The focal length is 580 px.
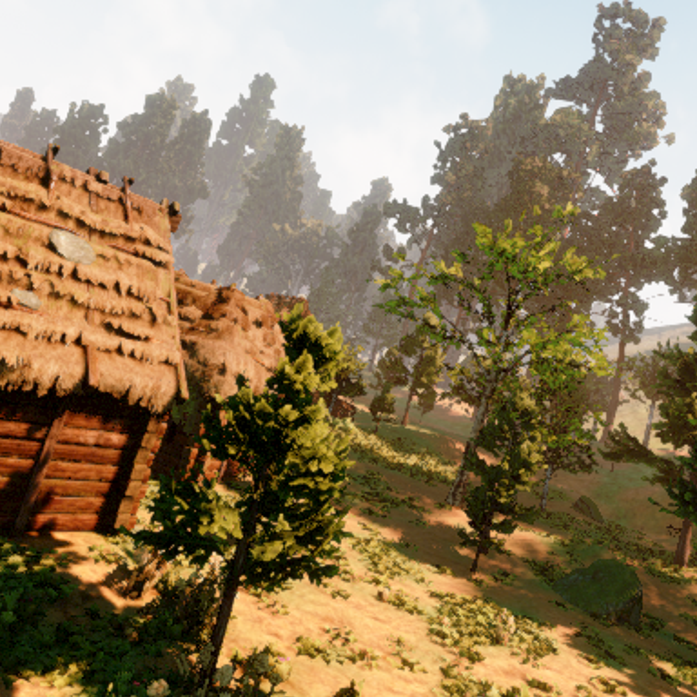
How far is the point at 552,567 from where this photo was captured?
22768 mm

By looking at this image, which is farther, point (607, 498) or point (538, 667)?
point (607, 498)

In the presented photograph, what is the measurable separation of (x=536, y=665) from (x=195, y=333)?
14.0m

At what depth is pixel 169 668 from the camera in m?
10.5

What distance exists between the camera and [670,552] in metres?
30.5

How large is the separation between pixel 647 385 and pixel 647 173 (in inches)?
916

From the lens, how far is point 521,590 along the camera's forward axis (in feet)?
63.4

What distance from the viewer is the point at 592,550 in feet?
78.7

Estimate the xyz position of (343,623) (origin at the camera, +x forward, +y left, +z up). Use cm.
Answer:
(1382, 2, -607)

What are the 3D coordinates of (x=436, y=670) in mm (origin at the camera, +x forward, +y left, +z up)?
(12840, -1921, -6661)

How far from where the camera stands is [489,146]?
2857 inches

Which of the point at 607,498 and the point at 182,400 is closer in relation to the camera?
the point at 182,400

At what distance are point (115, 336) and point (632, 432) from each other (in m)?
67.8

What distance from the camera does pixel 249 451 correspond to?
9.88 m

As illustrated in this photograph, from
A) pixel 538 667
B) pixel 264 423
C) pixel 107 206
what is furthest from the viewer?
pixel 107 206

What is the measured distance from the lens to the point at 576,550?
79.2 ft

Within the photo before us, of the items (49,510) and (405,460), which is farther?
(405,460)

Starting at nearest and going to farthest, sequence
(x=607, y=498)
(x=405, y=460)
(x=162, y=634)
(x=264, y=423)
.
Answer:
(x=264, y=423) → (x=162, y=634) → (x=405, y=460) → (x=607, y=498)

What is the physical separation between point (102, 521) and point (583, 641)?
1295 cm

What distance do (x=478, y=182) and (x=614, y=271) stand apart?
67.0ft

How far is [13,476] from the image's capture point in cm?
1278

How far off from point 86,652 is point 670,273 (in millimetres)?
57183

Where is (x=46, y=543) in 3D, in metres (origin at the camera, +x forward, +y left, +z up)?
(12.95, 6.09, -3.88)
